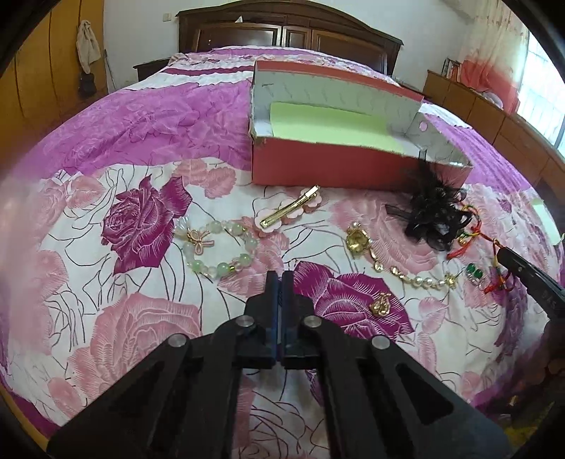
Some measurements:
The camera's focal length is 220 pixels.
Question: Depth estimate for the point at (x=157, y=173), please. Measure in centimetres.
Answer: Approximately 17.9 centimetres.

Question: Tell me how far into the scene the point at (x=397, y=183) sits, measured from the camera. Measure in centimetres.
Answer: Depth: 18.9 centimetres.

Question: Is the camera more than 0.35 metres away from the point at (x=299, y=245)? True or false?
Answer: False

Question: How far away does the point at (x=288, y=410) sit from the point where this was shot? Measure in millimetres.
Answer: Its depth is about 80 millimetres.

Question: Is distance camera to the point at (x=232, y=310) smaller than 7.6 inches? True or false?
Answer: True

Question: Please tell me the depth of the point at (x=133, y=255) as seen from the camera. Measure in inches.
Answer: 4.8 inches.

